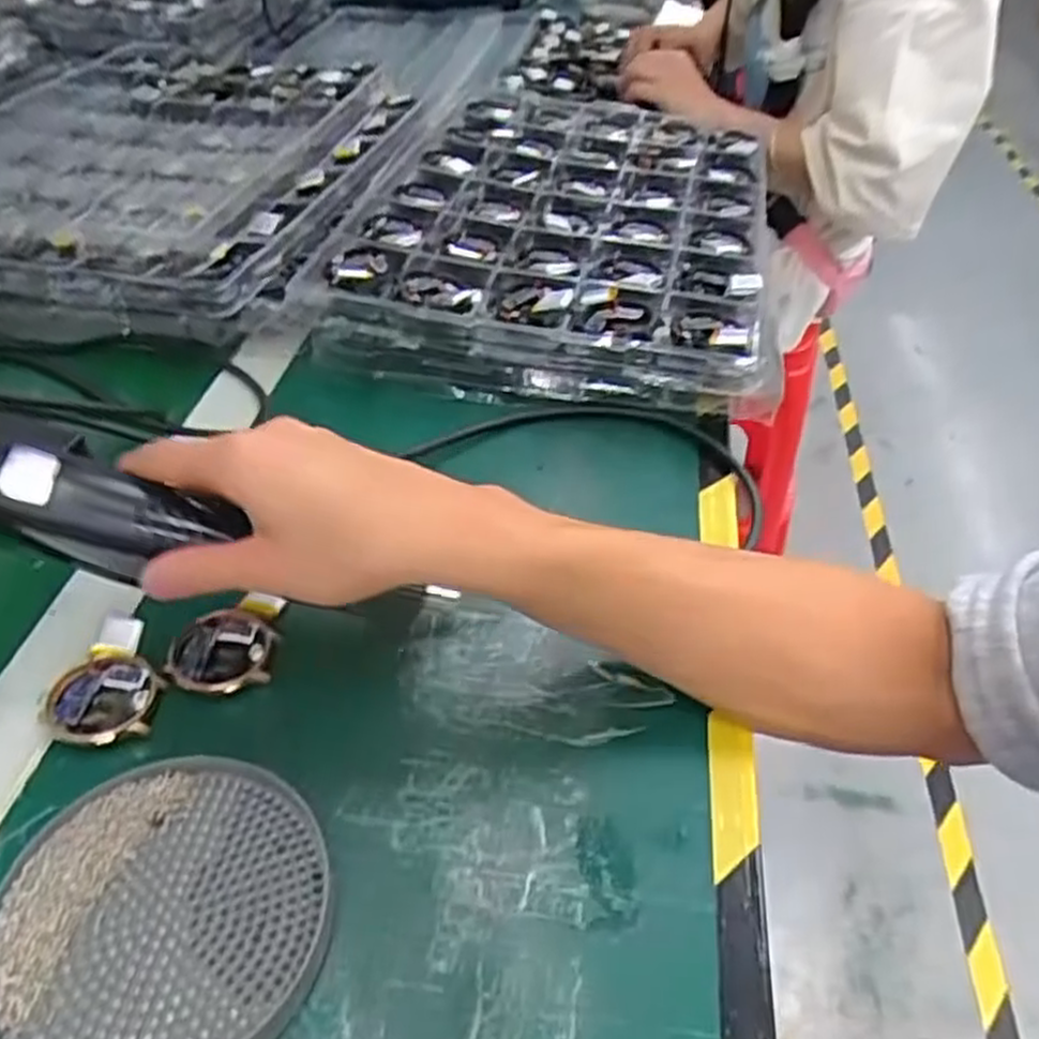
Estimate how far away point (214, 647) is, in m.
0.376
